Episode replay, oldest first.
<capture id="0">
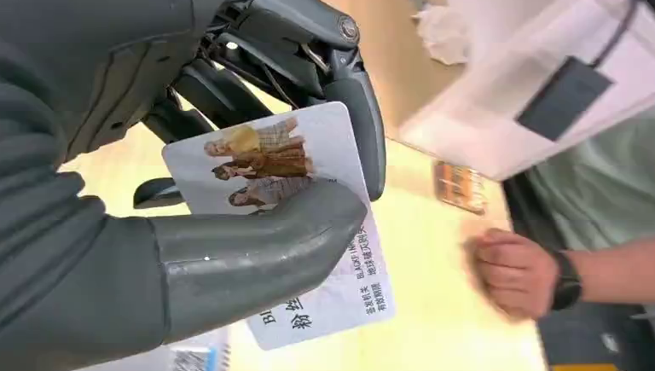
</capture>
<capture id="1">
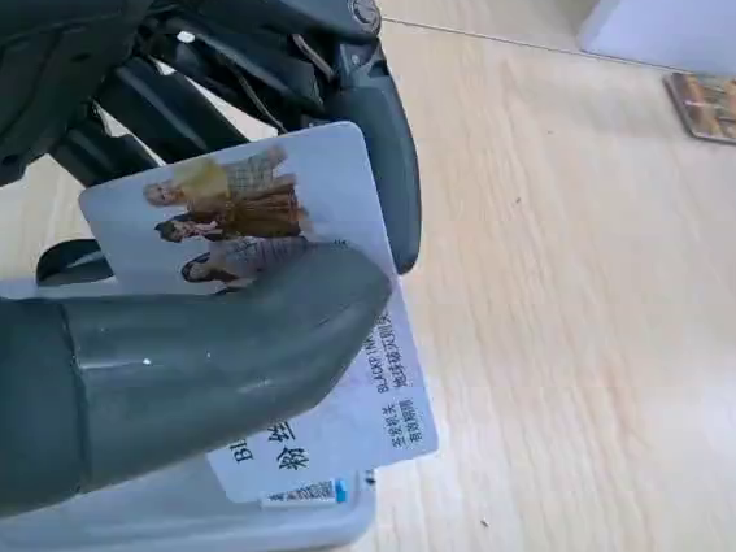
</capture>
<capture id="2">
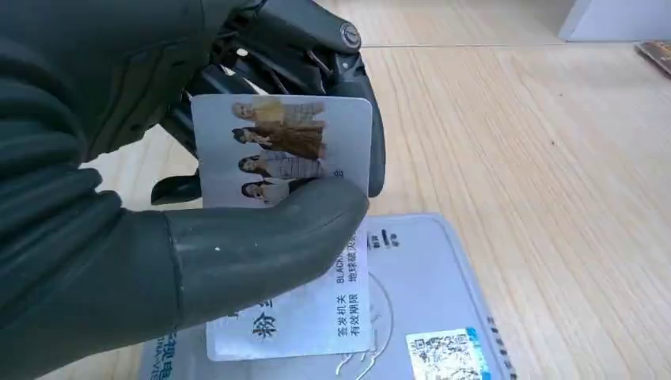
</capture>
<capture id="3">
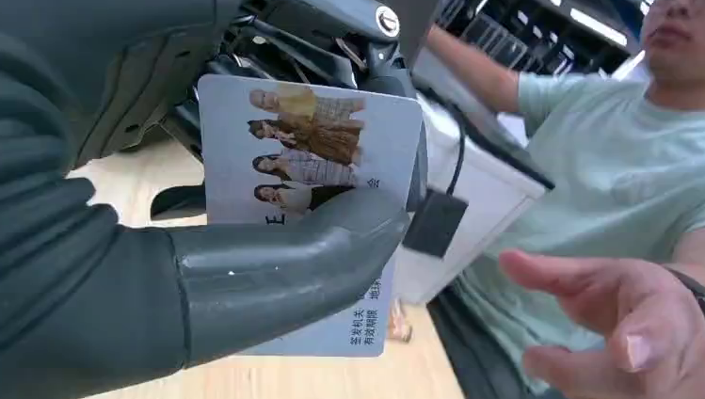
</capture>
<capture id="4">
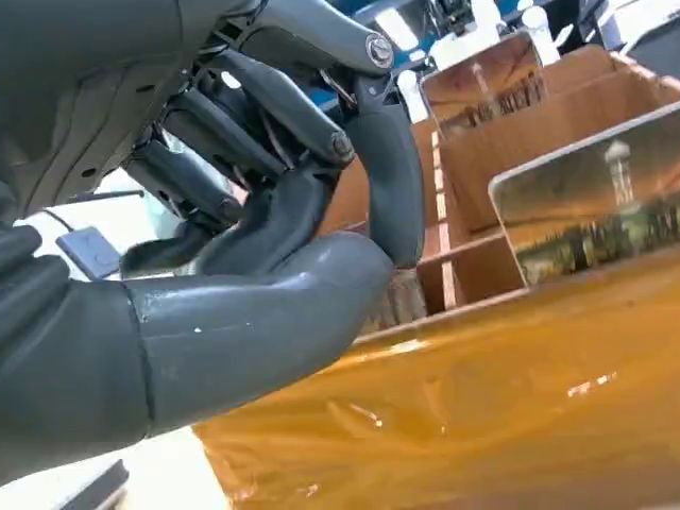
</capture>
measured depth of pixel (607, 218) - 104 mm
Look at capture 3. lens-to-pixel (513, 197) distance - 473 mm
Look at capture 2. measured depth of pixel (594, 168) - 233 mm
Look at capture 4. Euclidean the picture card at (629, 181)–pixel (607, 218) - 10 mm
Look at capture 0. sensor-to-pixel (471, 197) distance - 482 mm
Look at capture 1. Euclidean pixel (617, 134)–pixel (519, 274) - 151 mm
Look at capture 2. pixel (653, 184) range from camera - 222 mm
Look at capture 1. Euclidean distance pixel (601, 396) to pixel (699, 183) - 189 mm
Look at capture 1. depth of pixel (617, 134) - 362 mm
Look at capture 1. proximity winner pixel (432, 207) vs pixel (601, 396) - Pixel (601, 396)
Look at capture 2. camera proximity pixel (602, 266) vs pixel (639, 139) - Pixel (602, 266)
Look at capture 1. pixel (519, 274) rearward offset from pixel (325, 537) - 95 mm
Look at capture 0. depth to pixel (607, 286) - 414 mm
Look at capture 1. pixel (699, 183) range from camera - 355 mm
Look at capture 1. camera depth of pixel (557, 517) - 210 mm
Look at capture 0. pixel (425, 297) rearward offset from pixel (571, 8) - 65 mm
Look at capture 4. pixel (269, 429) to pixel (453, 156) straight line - 159 mm
